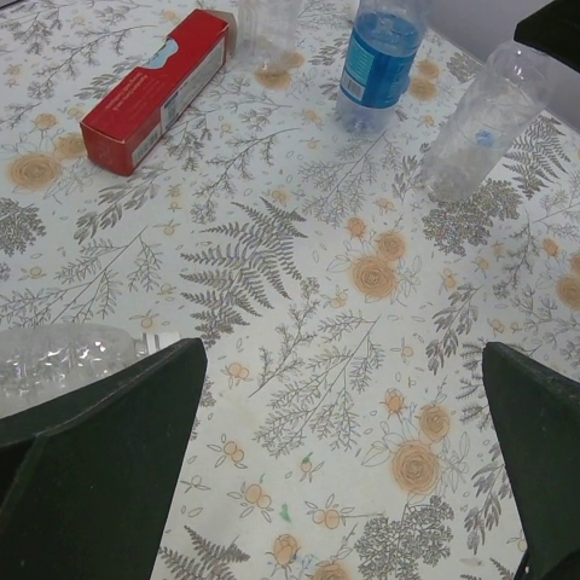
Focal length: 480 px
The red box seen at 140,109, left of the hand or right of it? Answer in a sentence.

The side of the gripper that the red box seen at 140,109 is on is the left.

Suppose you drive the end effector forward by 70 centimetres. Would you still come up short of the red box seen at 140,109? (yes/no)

no

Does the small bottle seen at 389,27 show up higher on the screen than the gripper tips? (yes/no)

Yes.

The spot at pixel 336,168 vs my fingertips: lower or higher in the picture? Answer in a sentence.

The spot at pixel 336,168 is higher in the picture.

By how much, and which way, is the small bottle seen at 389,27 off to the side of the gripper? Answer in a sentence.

To be in line with the small bottle seen at 389,27, the fingertips should slide 3.6 centimetres to the right.

